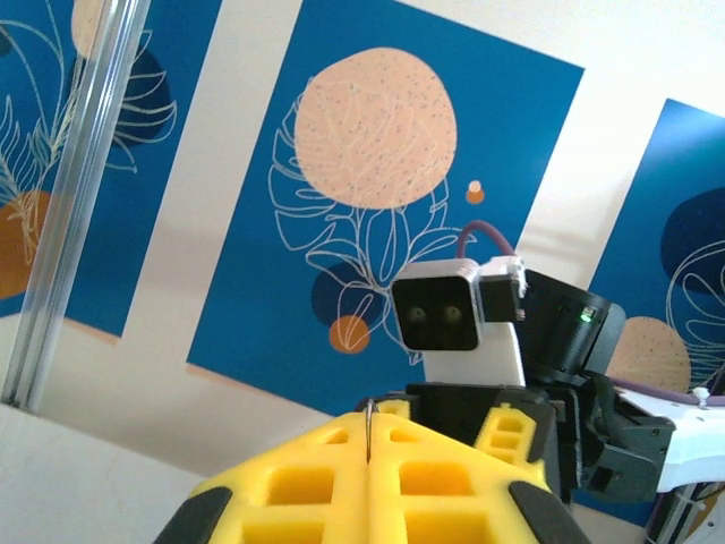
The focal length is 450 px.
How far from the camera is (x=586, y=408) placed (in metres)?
0.285

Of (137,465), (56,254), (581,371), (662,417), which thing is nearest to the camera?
(581,371)

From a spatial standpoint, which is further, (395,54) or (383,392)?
(383,392)

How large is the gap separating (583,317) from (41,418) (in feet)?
2.435

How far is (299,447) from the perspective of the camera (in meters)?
0.076

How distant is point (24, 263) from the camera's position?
637 millimetres

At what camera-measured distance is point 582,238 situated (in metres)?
0.654

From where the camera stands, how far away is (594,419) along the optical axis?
283 millimetres

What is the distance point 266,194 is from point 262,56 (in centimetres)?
20.1

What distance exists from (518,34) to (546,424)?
0.624 m

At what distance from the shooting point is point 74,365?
2.326 ft

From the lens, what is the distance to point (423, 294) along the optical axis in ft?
0.711

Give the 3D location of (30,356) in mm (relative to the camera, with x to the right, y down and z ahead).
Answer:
(-518, 132, 686)

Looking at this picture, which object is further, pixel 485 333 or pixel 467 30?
pixel 467 30

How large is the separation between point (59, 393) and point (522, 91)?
0.859m

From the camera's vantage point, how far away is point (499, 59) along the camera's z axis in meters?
0.636

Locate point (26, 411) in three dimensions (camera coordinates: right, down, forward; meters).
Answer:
(-0.535, 0.224, 0.701)
